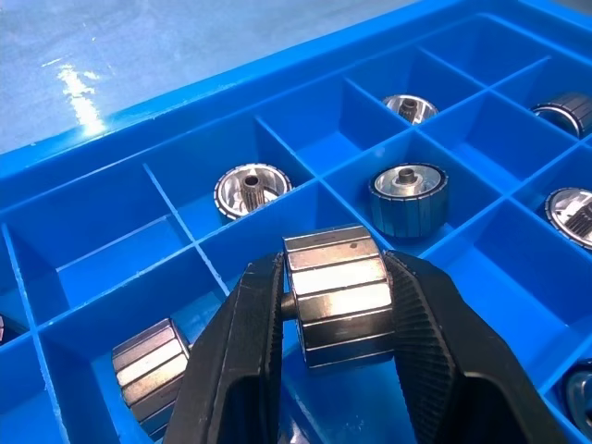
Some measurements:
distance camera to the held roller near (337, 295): 86 millimetres.
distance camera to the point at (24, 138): 232 millimetres.
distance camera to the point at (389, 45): 186 millimetres.
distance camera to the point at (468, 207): 159 millimetres.
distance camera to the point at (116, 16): 329 millimetres.
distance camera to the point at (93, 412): 118 millimetres.
